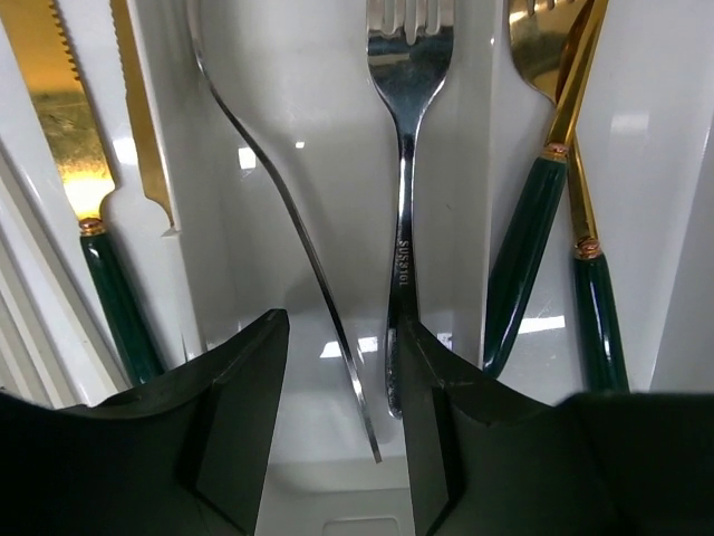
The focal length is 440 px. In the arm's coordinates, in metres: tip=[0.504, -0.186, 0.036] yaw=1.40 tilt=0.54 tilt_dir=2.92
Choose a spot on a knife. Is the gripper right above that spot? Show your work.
Knife: pixel (34, 22)
Where the gripper would land: (339, 310)
Offset right in the image: about -0.087 m
Offset up in the image: about 0.092 m
Image right, in the arm's axes = (cos(yaw), sin(yaw)) = (cos(1.40), sin(1.40)) = (0.170, 0.985)
Image up, in the arm's axes = (-sin(yaw), cos(yaw)) = (-0.985, 0.170)
Move = offset right * image right + offset up * image up = -0.087 * (0.170, 0.985) + 0.092 * (-0.985, 0.170) = (-0.105, -0.070) m
Target = tip + move = (0.504, -0.186) + (-0.105, -0.070) = (0.399, -0.256) m
Length of the move = sqrt((-0.105)^2 + (-0.070)^2) = 0.126 m
Lined up (within 0.02 m)? 0.126 >= 0.02, so no
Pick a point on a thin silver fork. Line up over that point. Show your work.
Thin silver fork: pixel (293, 212)
Where the gripper would land: (339, 310)
Offset right in the image: about -0.015 m
Offset up in the image: about 0.036 m
Image right, in the arm's axes = (cos(yaw), sin(yaw)) = (cos(1.40), sin(1.40)) = (0.170, 0.985)
Image up, in the arm's axes = (-sin(yaw), cos(yaw)) = (-0.985, 0.170)
Move = offset right * image right + offset up * image up = -0.015 * (0.170, 0.985) + 0.036 * (-0.985, 0.170) = (-0.038, -0.009) m
Target = tip + move = (0.504, -0.186) + (-0.038, -0.009) = (0.466, -0.195) m
Length of the move = sqrt((-0.038)^2 + (-0.009)^2) = 0.039 m
Lined up to begin with (within 0.02 m)? 0.039 >= 0.02, so no
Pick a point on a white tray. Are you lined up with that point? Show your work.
White tray: pixel (293, 77)
Where the gripper would land: (339, 310)
Offset right in the image: about -0.013 m
Offset up in the image: about 0.077 m
Image right, in the arm's axes = (cos(yaw), sin(yaw)) = (cos(1.40), sin(1.40)) = (0.170, 0.985)
Image up, in the arm's axes = (-sin(yaw), cos(yaw)) = (-0.985, 0.170)
Move = offset right * image right + offset up * image up = -0.013 * (0.170, 0.985) + 0.077 * (-0.985, 0.170) = (-0.078, 0.000) m
Target = tip + move = (0.504, -0.186) + (-0.078, 0.000) = (0.426, -0.186) m
Length of the move = sqrt((-0.078)^2 + 0.000^2) = 0.078 m
Lined up (within 0.02 m)? 0.078 >= 0.02, so no
